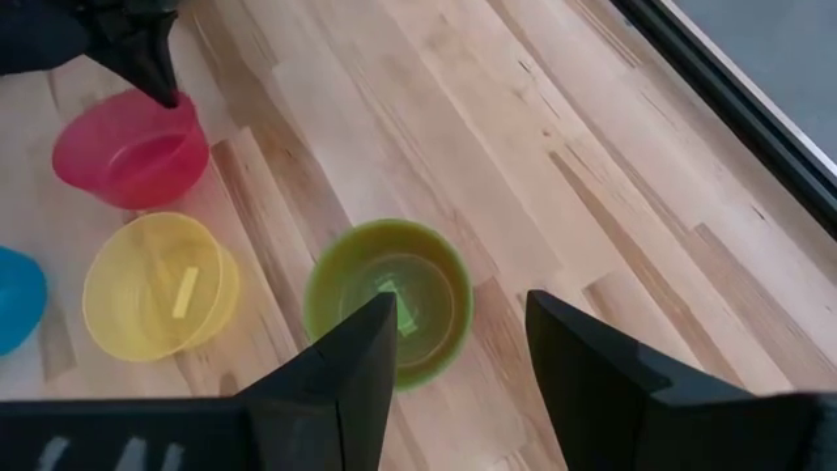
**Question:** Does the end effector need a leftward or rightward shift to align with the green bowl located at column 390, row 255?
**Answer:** left

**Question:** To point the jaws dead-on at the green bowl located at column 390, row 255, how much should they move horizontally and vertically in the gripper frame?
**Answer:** 4.1 cm left, then 8.5 cm down

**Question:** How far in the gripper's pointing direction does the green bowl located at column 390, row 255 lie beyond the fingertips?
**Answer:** 23.3 cm

